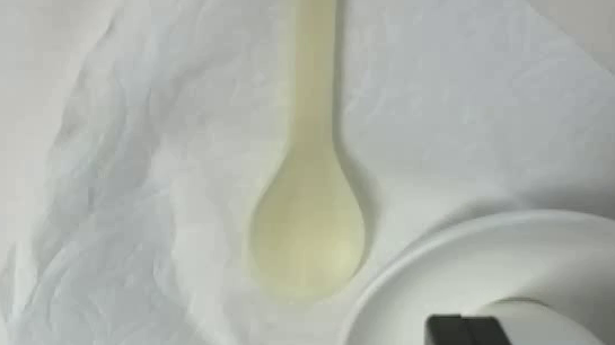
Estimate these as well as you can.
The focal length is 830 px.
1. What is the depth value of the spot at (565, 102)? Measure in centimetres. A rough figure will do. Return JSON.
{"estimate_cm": 24}
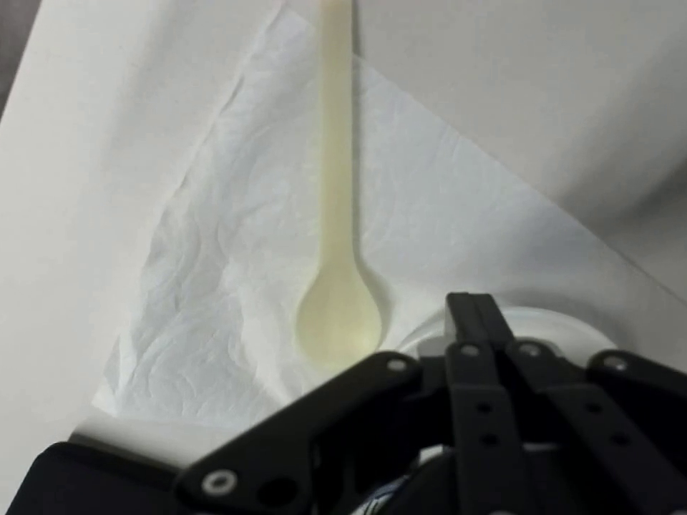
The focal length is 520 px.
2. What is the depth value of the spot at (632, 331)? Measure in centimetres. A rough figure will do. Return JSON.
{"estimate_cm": 23}
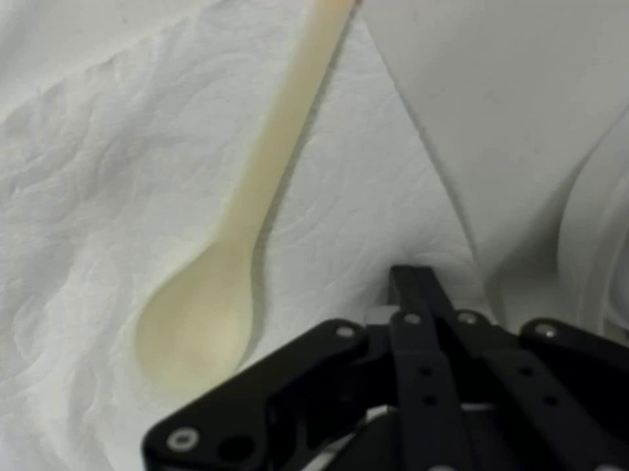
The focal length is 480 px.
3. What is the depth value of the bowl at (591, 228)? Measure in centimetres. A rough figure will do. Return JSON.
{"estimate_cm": 15}
